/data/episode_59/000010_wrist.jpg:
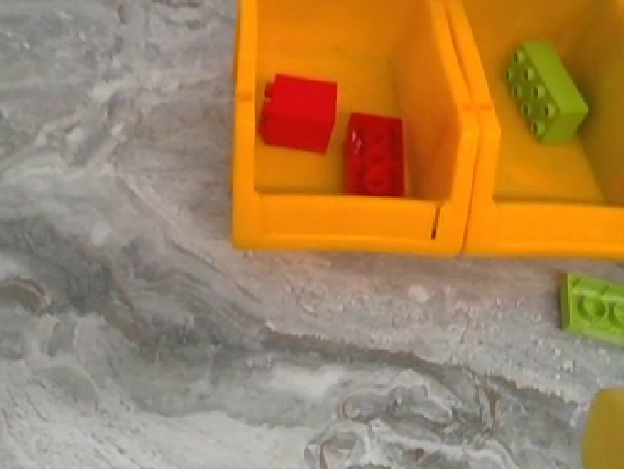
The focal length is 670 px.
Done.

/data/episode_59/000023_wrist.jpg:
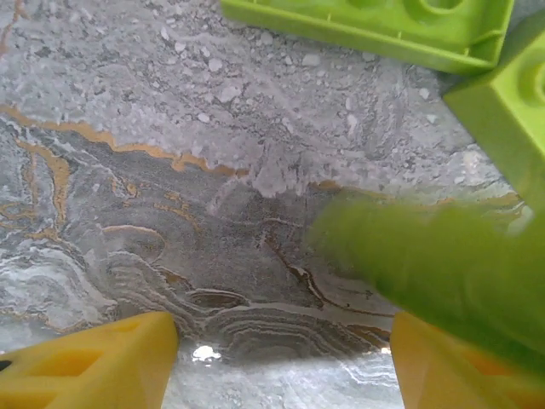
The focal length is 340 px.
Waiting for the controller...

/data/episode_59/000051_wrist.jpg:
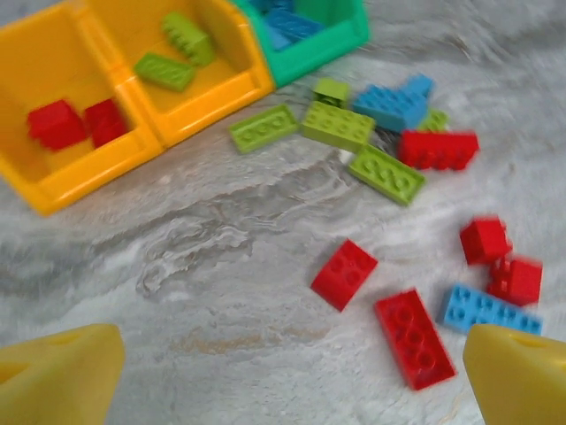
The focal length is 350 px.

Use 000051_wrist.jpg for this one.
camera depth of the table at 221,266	29.7 cm.
